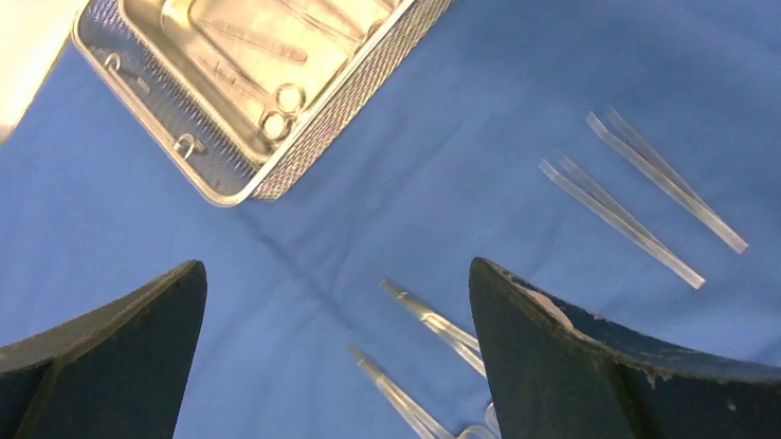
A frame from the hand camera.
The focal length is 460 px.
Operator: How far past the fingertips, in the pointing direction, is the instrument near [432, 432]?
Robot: 0.006 m
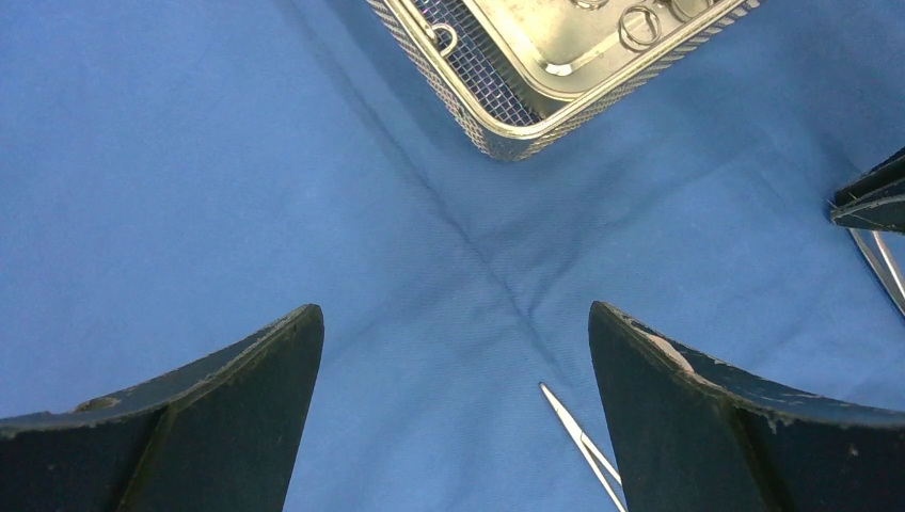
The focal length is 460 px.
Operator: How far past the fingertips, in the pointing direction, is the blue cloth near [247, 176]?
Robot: 0.146 m
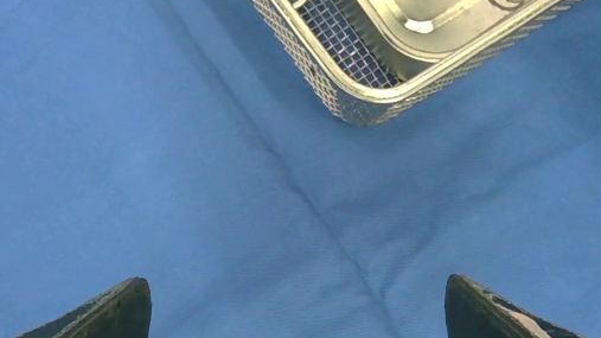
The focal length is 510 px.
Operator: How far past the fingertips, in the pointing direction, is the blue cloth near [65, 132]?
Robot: 0.147 m
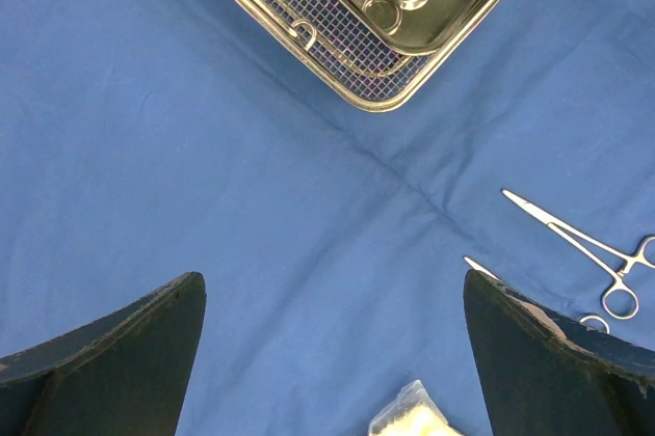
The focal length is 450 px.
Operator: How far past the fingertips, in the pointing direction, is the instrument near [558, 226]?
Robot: 0.131 m
